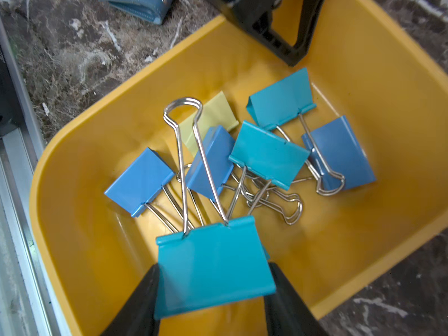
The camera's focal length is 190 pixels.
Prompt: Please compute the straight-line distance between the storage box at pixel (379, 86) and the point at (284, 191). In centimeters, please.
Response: 9.6

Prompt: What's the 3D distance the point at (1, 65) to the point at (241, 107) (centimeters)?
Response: 27.1

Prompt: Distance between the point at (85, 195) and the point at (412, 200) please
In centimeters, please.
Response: 22.6

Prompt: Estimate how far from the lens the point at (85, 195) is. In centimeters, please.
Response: 14.3

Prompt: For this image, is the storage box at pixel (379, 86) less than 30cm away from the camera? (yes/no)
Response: yes

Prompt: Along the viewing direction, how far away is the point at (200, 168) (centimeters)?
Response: 14.0

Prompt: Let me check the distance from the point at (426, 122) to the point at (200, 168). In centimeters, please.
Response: 14.5

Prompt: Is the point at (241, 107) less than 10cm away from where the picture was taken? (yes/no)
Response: no

